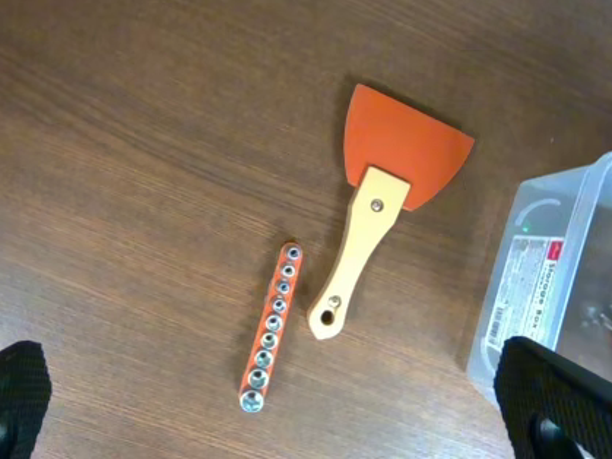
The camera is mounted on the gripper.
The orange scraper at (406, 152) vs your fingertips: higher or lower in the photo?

higher

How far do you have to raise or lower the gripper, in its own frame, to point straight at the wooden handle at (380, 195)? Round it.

down 0.08 metres

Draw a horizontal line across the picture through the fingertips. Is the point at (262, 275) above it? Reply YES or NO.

YES

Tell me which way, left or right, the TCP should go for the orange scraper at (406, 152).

right

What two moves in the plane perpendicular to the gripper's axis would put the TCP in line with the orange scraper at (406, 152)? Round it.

right 0.10 metres, down 0.05 metres

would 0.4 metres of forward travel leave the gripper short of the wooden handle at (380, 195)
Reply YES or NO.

NO

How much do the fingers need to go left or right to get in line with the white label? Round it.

right 0.16 metres

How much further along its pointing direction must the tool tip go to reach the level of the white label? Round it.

0.16 metres

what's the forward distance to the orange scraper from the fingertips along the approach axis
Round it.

0.26 metres

